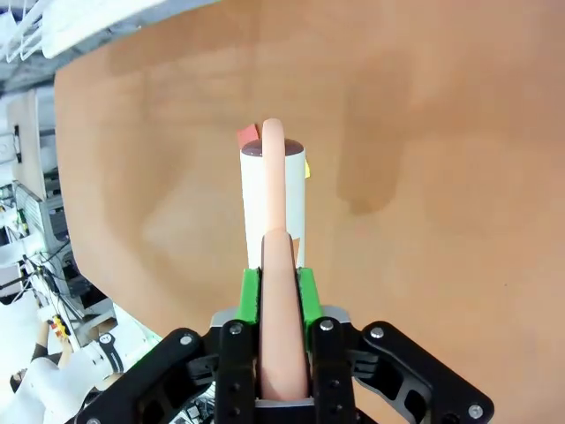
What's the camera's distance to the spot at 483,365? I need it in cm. 26.0 centimeters.
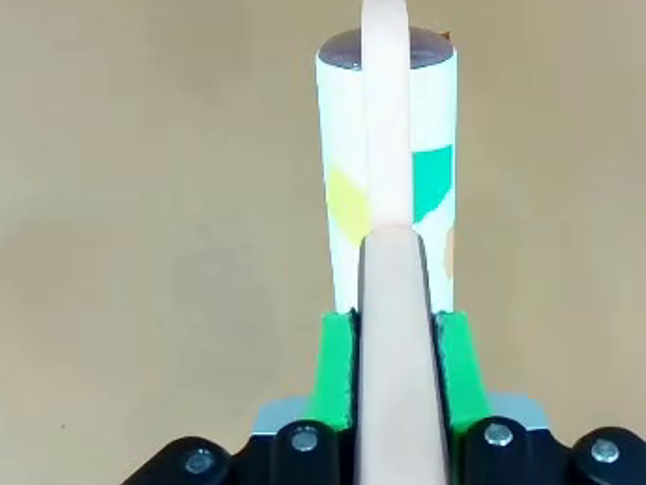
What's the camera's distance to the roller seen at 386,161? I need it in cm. 16.8 centimeters.
